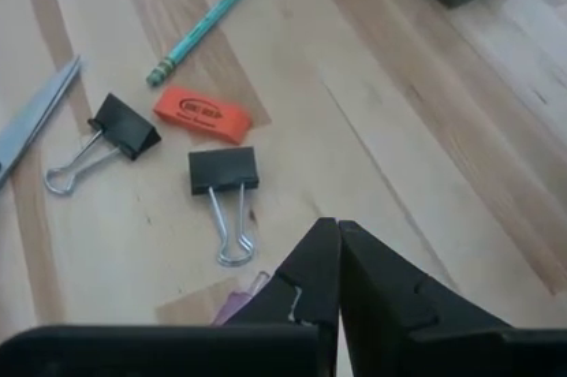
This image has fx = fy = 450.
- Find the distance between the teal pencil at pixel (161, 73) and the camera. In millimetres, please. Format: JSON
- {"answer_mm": 254}
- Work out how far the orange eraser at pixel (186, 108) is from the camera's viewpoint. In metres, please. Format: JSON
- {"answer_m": 0.241}
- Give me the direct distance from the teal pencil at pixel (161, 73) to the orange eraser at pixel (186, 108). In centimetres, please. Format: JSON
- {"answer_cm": 3.1}
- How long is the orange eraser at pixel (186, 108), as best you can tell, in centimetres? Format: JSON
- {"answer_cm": 5.0}
